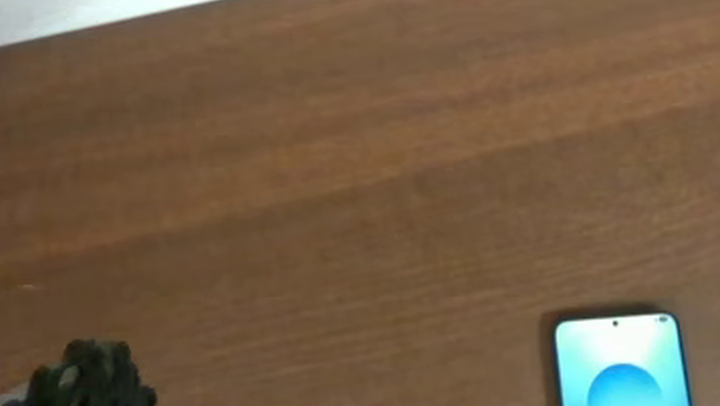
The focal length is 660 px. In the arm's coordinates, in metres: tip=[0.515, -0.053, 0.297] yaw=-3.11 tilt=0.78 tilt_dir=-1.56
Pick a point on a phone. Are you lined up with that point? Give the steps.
Phone: at (622, 362)
Where the gripper would land if lowered vertically: (443, 365)
Error right in the picture ≈ 0.104 m
Error up in the picture ≈ 0.002 m
Picture right, in the arm's axes = (cos(yaw), sin(yaw)) = (cos(-3.11), sin(-3.11)) = (-1.000, -0.032)
Picture up, in the arm's axes = (-sin(yaw), cos(yaw)) = (0.032, -1.000)
Move = error right · picture right + error up · picture up = 0.104 · (-1.000, -0.032) + 0.002 · (0.032, -1.000) = (-0.104, -0.005) m
Target = tip + move = (0.515, -0.053) + (-0.104, -0.005) = (0.411, -0.058) m
Distance to move = √((-0.104)² + (-0.005)²) = 0.104 m
Lined up (within 0.02 m)? 0.104 ≥ 0.02, so no
